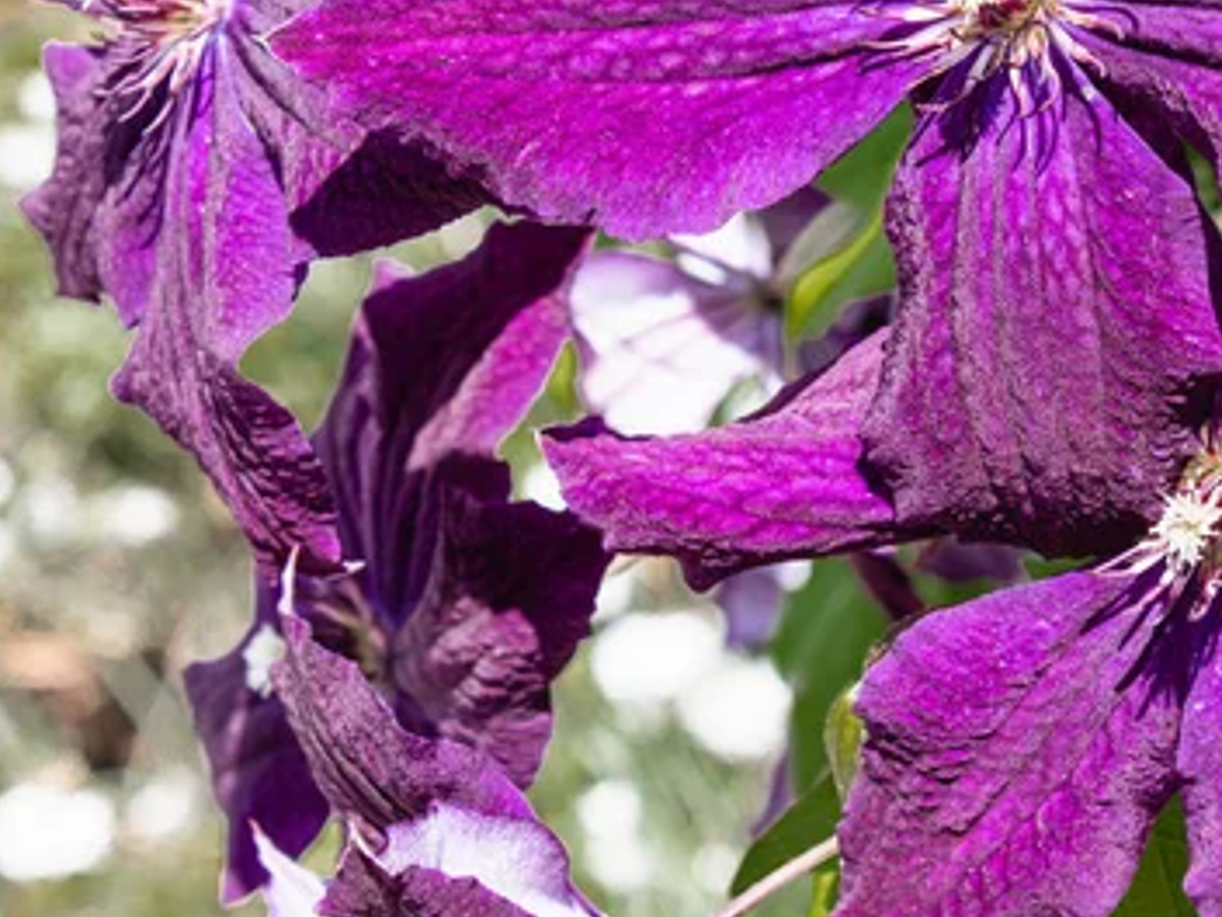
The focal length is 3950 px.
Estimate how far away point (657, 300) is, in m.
0.47
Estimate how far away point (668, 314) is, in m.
0.47
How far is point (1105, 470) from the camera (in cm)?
32.5
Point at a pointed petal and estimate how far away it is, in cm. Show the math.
Position in the image: (619, 22)
Edge pixels: (279, 43), (883, 22)
Size in pixels = sqrt((883 - 279)**2 + (43 - 22)**2) = 604 px
Actual size ~ 5.0 cm
Depth = focal length * actual size / size in pixels = 3950 * 5.0 / 604 = 32.7 cm
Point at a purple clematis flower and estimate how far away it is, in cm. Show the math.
Position in the image: (421, 547)
Edge pixels: (241, 894), (539, 227)
Size in pixels = sqrt((539 - 241)**2 + (894 - 227)**2) = 731 px
Actual size ~ 7.3 cm
Depth = focal length * actual size / size in pixels = 3950 * 7.3 / 731 = 39.4 cm
